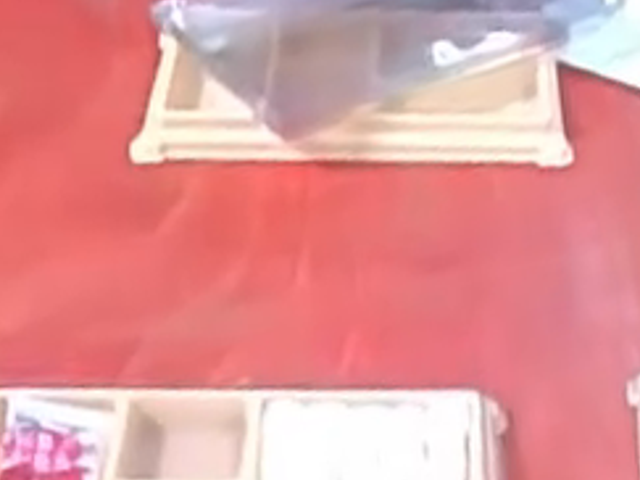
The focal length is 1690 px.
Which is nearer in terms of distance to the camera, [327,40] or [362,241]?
[362,241]

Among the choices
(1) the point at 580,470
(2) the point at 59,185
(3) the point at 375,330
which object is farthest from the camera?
(2) the point at 59,185

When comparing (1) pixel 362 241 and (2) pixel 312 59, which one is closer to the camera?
(1) pixel 362 241

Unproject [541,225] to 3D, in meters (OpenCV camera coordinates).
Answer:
(0.068, -0.005, 0.515)

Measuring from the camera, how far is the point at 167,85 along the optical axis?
57.1 centimetres

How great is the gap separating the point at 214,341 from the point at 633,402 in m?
0.119

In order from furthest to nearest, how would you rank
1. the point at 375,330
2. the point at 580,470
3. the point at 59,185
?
the point at 59,185, the point at 375,330, the point at 580,470

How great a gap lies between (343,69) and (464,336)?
141mm

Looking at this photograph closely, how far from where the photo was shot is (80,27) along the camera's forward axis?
23.96 inches

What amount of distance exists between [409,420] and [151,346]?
8.7cm

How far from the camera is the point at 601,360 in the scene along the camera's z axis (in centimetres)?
46.8

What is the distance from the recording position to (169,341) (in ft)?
1.585

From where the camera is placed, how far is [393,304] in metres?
0.494

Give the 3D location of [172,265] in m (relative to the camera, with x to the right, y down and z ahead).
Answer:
(-0.043, 0.007, 0.508)

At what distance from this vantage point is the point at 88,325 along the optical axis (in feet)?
1.604

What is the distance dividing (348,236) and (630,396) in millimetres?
109

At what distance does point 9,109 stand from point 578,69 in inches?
7.64

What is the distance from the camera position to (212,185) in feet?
1.778

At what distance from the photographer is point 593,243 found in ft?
1.661

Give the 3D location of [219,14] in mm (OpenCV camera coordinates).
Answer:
(-34, -78, 594)

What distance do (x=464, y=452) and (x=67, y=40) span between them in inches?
9.78

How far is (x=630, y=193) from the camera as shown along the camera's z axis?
1.720 feet

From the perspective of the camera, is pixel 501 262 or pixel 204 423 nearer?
pixel 204 423
